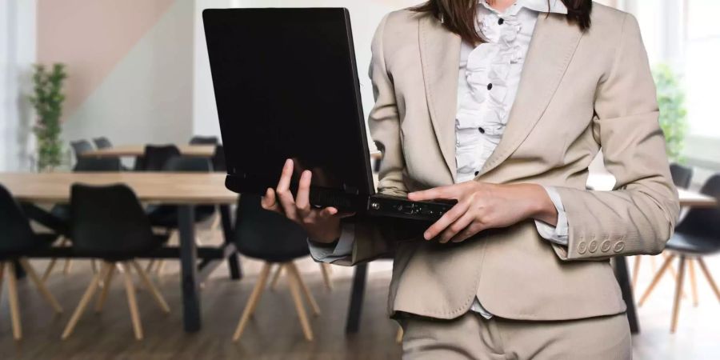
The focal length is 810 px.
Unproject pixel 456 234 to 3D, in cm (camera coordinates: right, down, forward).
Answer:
(13, 8, 112)

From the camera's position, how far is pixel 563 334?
44.7 inches

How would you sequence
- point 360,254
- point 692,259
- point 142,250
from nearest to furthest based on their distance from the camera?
point 360,254
point 142,250
point 692,259

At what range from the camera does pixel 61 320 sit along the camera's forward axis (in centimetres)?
486

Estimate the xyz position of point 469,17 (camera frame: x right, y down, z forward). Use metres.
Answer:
(0.16, -0.25, 1.23)

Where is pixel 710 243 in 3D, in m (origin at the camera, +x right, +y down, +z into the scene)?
(2.08, 0.38, 4.82)

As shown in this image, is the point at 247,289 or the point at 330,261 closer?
the point at 330,261

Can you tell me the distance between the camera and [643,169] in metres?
1.16

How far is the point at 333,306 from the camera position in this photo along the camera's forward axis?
5.20 meters

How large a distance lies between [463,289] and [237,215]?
3.38m

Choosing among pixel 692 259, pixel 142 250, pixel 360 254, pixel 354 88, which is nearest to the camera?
pixel 354 88

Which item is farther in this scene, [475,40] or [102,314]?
[102,314]

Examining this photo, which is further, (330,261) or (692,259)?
(692,259)

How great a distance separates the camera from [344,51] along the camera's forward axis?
1071 millimetres

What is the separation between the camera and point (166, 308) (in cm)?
505

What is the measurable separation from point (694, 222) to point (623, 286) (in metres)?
0.83

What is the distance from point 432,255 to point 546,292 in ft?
0.58

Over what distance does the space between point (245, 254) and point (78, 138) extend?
298 inches

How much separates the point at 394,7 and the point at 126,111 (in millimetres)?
3919

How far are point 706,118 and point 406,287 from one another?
765 centimetres

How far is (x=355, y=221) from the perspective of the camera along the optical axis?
128 centimetres

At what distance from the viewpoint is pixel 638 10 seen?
955 cm

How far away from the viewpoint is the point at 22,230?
14.7 ft
